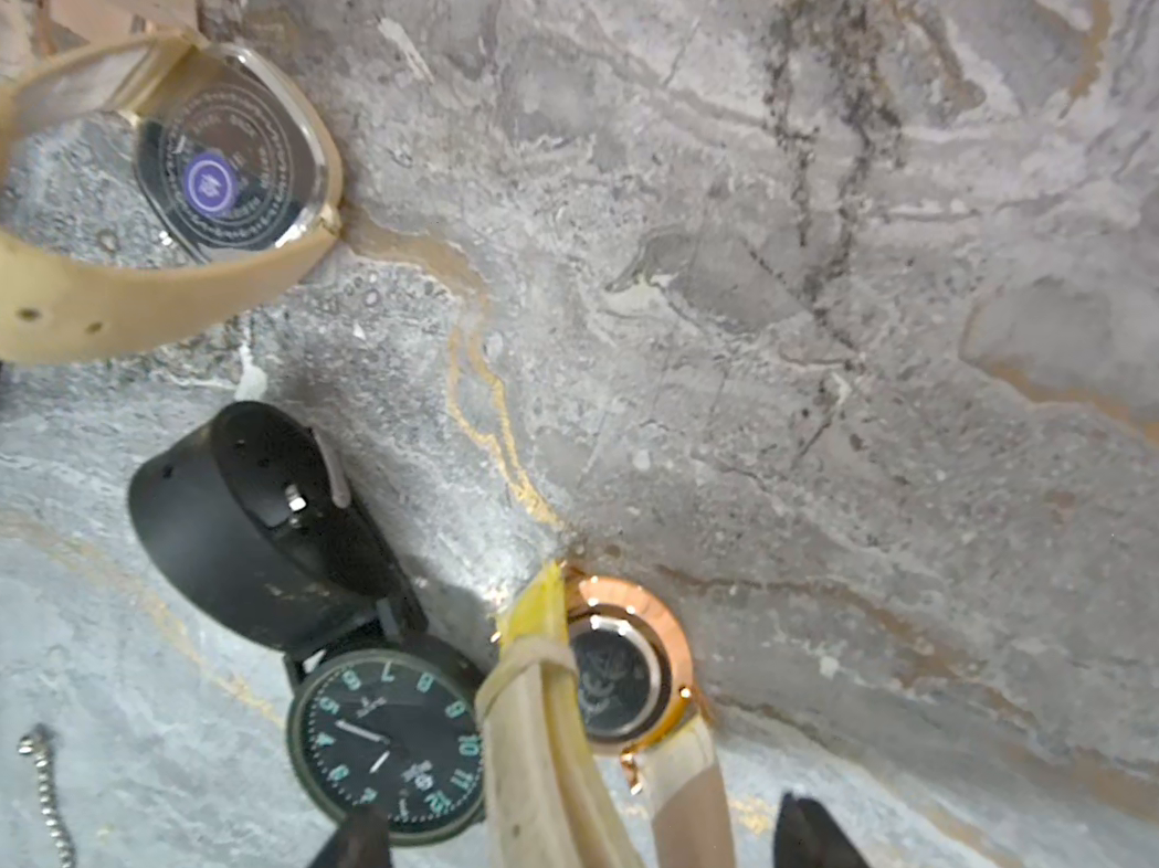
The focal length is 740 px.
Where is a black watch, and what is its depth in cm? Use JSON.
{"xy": [255, 527], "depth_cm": 12.3}
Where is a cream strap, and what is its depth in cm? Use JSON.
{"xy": [12, 302], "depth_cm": 7.9}
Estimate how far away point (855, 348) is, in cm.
12.6
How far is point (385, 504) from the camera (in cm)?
14.6
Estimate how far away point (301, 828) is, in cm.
15.9
